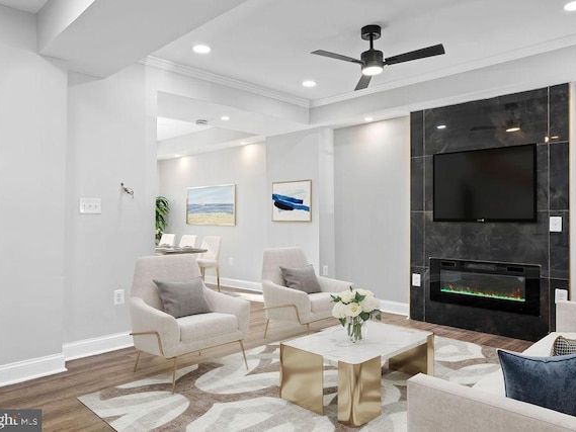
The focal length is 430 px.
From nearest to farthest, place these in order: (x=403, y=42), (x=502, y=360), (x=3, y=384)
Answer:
(x=502, y=360) → (x=3, y=384) → (x=403, y=42)

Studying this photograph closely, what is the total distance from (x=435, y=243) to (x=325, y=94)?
2279 mm

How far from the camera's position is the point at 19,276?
3.21 meters

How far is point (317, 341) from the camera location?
2905mm

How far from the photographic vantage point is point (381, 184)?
18.2ft

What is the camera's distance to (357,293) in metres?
2.81

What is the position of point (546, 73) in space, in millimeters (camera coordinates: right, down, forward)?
(2352, -1301, 3916)

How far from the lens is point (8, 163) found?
10.4ft

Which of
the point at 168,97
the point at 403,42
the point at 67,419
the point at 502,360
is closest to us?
the point at 502,360

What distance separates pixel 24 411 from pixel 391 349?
7.53 ft

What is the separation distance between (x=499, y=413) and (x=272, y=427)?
142 cm

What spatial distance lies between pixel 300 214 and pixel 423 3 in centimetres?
340

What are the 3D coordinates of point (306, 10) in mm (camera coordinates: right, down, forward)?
(137, -1541, 3254)

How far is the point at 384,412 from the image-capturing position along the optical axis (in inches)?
103

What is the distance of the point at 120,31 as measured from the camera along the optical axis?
2938 mm

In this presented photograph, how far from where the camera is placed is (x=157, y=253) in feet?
20.6

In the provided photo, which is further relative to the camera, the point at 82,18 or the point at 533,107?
the point at 533,107

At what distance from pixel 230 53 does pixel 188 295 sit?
90.2 inches

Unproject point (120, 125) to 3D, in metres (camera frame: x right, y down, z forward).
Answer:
(-1.53, -0.83, 4.01)

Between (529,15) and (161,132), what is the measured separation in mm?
6054

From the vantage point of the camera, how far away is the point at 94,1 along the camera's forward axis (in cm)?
257

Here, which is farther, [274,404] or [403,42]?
[403,42]

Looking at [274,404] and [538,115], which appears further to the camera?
[538,115]
